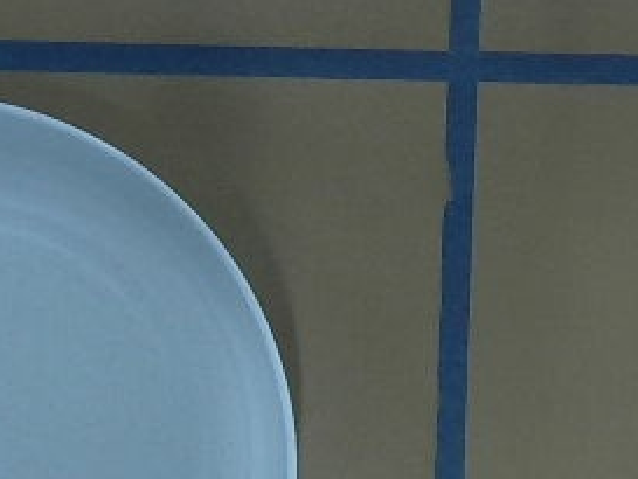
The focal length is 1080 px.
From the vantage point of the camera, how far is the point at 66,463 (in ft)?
1.174

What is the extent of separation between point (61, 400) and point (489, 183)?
0.521ft

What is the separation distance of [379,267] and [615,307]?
0.079 meters

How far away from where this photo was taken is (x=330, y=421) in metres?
0.359

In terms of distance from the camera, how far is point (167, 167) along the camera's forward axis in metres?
0.363

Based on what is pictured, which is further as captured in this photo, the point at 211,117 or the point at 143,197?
the point at 211,117

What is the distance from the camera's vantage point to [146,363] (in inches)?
14.01

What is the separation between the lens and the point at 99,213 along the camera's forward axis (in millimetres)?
350

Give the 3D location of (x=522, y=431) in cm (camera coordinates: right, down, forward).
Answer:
(6.8, 6.4, 35.5)

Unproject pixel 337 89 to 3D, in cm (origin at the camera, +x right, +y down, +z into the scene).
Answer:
(0.6, -4.9, 36.0)

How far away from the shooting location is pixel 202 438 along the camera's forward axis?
0.353 meters

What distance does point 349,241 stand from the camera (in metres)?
0.359

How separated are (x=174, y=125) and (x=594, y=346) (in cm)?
15.8

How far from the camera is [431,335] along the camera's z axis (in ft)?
1.172

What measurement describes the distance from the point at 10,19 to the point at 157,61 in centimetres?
5.1

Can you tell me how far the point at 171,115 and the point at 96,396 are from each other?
96 millimetres

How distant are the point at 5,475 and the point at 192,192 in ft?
0.369

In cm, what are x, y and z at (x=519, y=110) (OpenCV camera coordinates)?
(6.6, -4.2, 35.7)

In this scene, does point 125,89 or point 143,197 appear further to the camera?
point 125,89

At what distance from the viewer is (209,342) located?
1.144 ft
